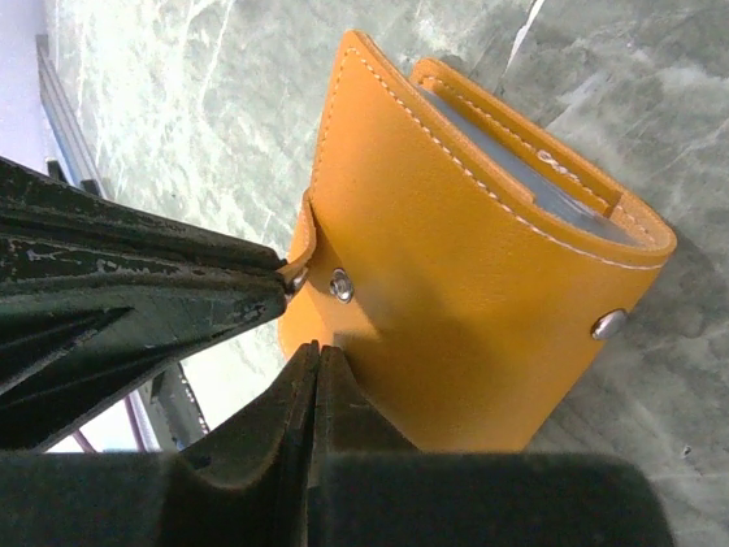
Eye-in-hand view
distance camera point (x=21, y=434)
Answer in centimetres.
11.3 cm
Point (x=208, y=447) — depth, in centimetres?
7.8 cm
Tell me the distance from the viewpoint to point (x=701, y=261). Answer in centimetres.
9.5 cm
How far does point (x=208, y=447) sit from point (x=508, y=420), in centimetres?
6.1 cm
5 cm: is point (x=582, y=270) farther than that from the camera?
yes
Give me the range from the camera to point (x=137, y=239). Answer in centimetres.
10.4 cm
